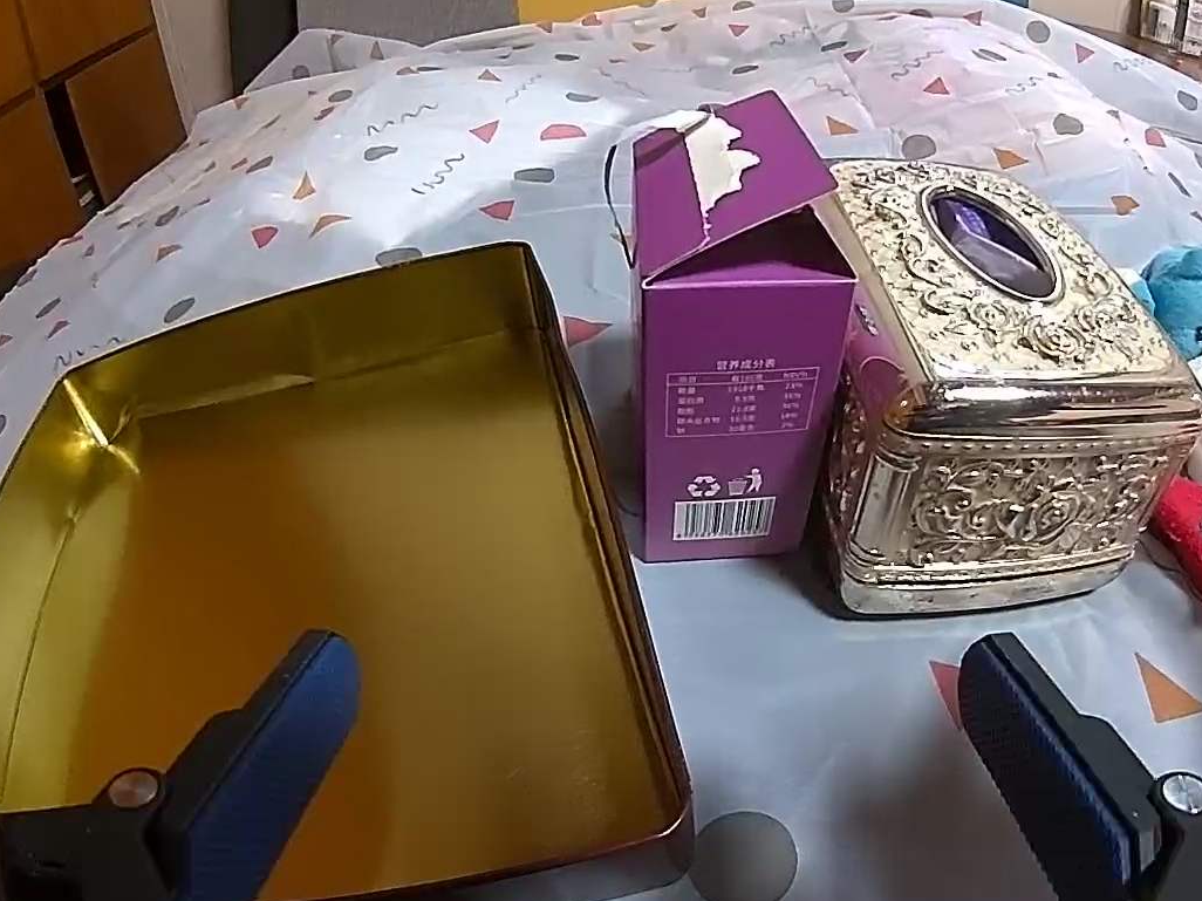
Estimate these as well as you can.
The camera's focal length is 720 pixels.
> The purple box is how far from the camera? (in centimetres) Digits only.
19
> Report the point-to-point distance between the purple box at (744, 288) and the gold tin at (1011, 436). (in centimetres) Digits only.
9
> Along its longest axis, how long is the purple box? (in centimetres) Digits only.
16
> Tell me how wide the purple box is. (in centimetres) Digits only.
6
